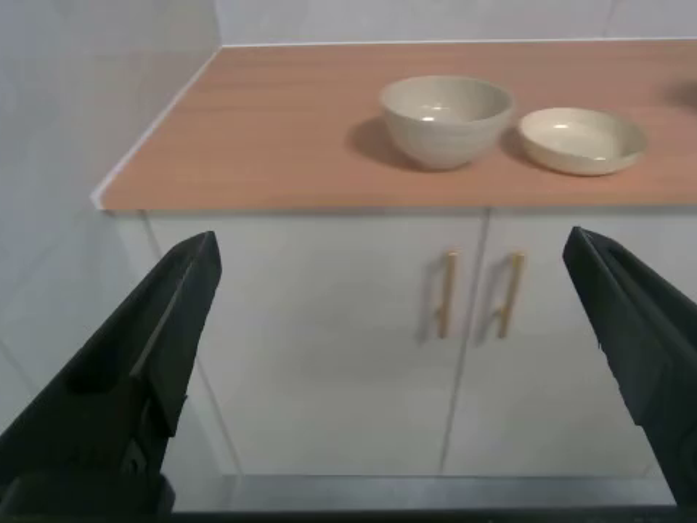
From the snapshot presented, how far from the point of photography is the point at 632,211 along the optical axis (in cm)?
46.0

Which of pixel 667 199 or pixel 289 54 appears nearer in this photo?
pixel 667 199

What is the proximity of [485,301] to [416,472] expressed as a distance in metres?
0.416

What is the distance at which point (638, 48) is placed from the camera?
2.719ft

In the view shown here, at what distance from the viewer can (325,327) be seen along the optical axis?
57.9 cm

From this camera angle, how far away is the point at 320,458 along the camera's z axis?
0.786 metres

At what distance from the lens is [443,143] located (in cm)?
46.9

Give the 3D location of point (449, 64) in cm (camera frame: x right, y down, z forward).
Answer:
(17.0, -33.1, 79.1)

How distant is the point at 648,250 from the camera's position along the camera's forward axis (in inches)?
19.35

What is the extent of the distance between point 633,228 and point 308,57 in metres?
0.597

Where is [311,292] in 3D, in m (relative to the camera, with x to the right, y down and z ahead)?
(-0.042, 0.036, 0.544)

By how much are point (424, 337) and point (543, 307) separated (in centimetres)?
14.5

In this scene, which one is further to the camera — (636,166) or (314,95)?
(314,95)

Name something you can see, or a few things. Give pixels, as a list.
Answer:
- bowl (446,118)

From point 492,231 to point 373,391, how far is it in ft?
0.976

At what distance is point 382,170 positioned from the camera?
0.496 meters

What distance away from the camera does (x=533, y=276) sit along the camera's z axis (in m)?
0.519
